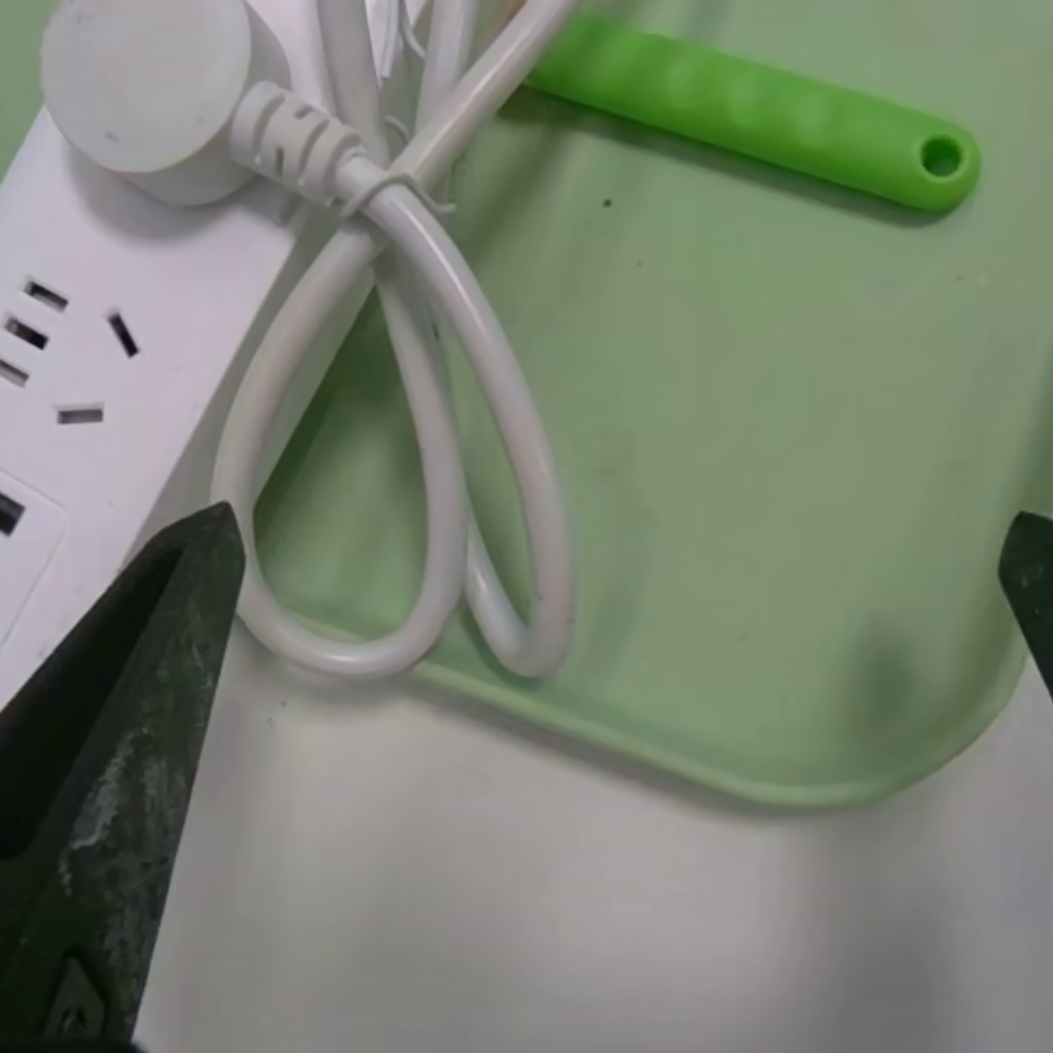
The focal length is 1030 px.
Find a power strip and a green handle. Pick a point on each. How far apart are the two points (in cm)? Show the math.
Power strip: at (32, 462), depth ≈ 14.8 cm
Green handle: at (842, 137), depth ≈ 16.3 cm
Offset across the image ≈ 13.4 cm
Depth offset = 16.3 - 14.8 = 1.5 cm
Distance = √(offset across the image² + depth offset²) = √(13.4² + 1.5²) = 13.5 cm
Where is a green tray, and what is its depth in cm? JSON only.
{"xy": [822, 362], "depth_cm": 16.8}
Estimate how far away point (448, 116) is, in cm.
14.3
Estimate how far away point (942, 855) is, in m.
0.16
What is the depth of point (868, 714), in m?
0.16
